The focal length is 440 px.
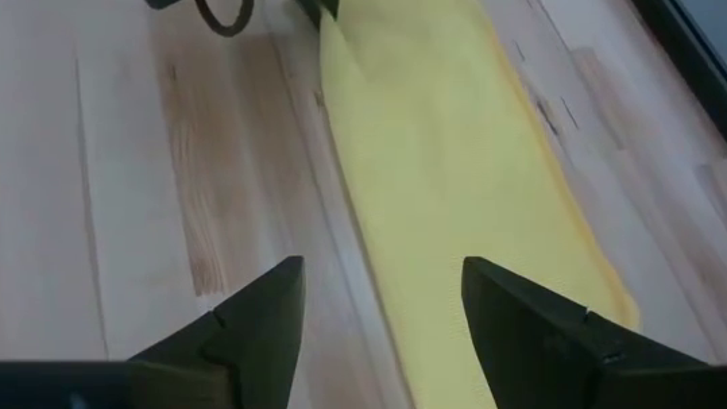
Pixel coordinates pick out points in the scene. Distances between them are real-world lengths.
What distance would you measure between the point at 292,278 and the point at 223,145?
0.19 m

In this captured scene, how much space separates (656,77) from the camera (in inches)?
14.31

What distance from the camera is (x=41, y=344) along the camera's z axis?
196 mm

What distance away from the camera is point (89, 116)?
0.794 ft

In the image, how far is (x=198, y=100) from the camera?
26.2 centimetres

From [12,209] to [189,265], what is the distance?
9.4cm

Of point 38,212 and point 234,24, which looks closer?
point 38,212

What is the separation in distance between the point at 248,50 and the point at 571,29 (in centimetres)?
26.3

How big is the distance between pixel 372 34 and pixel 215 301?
212 mm

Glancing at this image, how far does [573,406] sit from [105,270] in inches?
8.65

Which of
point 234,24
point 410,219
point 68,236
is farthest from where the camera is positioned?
point 234,24

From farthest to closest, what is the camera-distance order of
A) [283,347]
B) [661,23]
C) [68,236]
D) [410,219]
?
[661,23] > [410,219] > [68,236] > [283,347]

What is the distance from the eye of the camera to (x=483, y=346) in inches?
3.72

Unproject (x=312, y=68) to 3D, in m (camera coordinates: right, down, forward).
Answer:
(-0.035, -0.091, 0.290)

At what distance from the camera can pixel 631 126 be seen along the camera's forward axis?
1.105 feet

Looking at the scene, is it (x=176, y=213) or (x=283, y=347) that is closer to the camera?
(x=283, y=347)

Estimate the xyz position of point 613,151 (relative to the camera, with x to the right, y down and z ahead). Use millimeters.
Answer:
(180, -38, 322)

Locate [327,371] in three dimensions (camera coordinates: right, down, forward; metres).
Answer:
(-0.019, 0.085, 0.222)

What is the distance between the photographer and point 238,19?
28.7 centimetres

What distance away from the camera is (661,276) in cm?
29.1

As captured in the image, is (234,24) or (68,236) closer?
(68,236)

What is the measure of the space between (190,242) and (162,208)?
0.03 metres

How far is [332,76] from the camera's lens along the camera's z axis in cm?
29.1
